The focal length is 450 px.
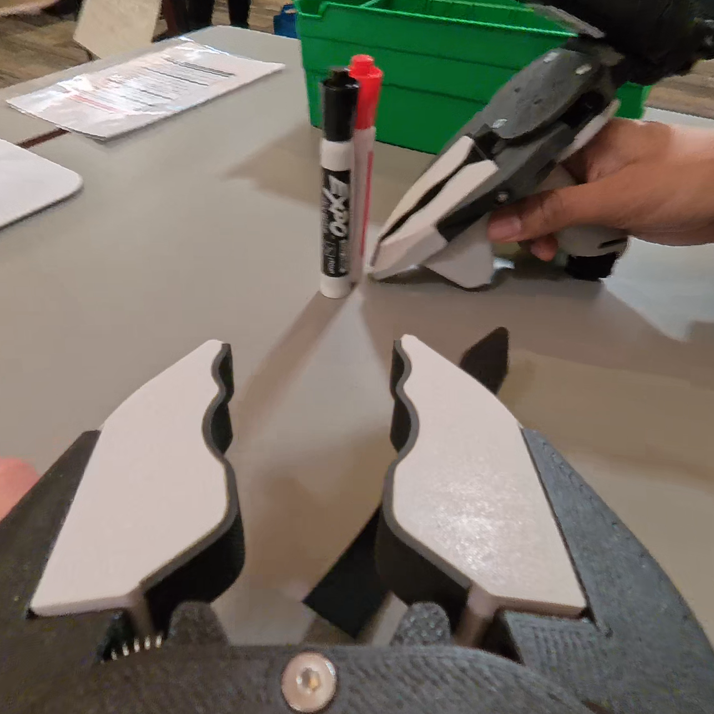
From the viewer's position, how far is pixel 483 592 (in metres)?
0.064

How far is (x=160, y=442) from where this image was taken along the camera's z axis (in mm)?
85

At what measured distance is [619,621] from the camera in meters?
0.062

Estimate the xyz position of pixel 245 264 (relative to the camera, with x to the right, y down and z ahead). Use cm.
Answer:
(-7.9, -6.3, 30.4)

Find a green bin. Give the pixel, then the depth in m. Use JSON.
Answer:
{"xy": [447, 75], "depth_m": 0.381}

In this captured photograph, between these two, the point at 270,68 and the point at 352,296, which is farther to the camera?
the point at 270,68

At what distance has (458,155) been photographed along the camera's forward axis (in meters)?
0.276

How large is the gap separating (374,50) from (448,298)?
0.245 meters

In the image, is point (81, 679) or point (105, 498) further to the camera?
point (105, 498)

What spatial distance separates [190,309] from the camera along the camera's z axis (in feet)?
0.883

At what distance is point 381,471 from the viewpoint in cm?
20.4

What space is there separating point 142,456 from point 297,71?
63.6 centimetres

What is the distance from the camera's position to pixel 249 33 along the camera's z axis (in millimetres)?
705

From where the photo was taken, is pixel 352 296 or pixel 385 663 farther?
pixel 352 296

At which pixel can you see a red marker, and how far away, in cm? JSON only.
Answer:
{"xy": [365, 115], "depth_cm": 22.4}

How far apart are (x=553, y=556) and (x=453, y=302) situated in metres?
0.231

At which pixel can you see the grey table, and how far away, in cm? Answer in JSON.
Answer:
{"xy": [130, 306], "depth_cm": 26.8}

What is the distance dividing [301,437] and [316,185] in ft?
0.825

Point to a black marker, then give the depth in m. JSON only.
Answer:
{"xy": [335, 185], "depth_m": 0.233}

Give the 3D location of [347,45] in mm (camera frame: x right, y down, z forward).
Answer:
(-12, -265, 396)

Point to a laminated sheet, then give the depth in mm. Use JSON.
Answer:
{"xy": [147, 86], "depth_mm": 528}

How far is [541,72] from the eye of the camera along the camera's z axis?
0.835ft
